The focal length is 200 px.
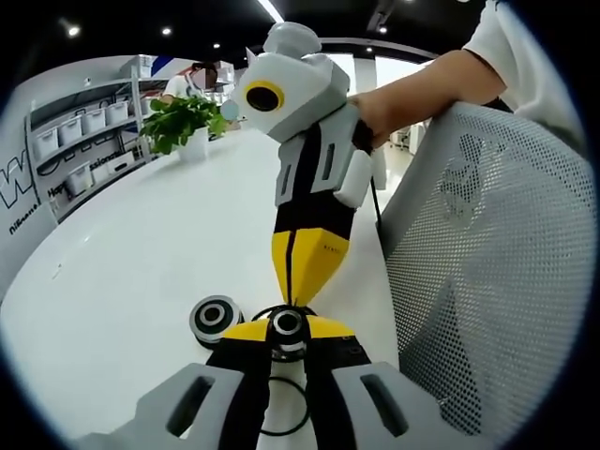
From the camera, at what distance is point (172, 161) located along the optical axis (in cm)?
78.6

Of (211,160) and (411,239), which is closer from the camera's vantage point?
(411,239)

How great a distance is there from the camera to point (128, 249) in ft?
0.767

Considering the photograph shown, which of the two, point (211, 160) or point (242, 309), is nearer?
point (242, 309)

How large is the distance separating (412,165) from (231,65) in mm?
5170

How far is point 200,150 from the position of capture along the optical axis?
0.678 metres

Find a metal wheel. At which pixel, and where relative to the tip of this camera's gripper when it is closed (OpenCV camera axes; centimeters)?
[288, 323], offset (-0.9, 0.7, 1.0)

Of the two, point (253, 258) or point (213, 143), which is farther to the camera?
point (213, 143)

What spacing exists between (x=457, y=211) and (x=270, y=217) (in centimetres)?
23.1

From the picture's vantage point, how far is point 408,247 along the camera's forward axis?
19.0cm

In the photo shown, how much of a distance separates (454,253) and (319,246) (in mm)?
127

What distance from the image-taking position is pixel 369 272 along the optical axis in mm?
181

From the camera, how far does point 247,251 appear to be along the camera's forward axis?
219 mm

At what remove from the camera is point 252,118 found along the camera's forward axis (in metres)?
0.134

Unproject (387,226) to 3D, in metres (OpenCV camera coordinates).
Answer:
(0.116, -0.002, 0.235)

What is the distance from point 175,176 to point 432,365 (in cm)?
70.2

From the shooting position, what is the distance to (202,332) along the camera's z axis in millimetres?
118

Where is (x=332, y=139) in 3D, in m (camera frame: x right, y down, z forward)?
(0.023, -0.056, 0.115)

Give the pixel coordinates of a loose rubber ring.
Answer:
(286, 409)
